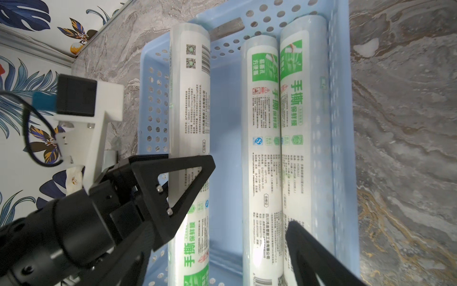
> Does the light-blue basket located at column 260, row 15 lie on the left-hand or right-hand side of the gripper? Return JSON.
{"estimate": "right"}
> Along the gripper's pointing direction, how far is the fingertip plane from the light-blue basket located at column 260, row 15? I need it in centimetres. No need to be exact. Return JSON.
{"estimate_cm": 15}
